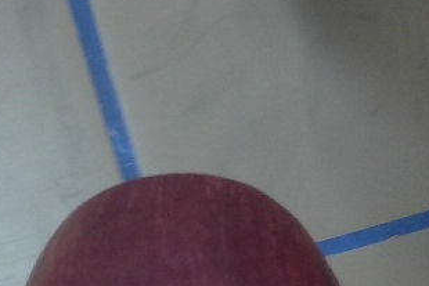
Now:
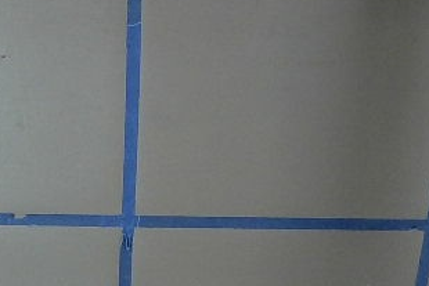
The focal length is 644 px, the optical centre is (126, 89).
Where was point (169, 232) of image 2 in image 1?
out of view
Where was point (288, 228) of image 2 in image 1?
out of view
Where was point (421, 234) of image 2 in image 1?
out of view
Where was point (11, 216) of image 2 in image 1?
out of view
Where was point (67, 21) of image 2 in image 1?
out of view
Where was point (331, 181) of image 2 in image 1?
out of view
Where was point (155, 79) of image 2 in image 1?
out of view
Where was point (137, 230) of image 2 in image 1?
out of view
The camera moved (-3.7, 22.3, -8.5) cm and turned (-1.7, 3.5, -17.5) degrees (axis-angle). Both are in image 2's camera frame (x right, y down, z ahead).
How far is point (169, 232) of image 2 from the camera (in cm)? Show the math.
In image 1: out of view, so can't triangulate
Depth ≈ 50.0 cm
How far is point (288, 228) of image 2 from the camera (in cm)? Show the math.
In image 1: out of view, so can't triangulate
Depth ≈ 50.0 cm
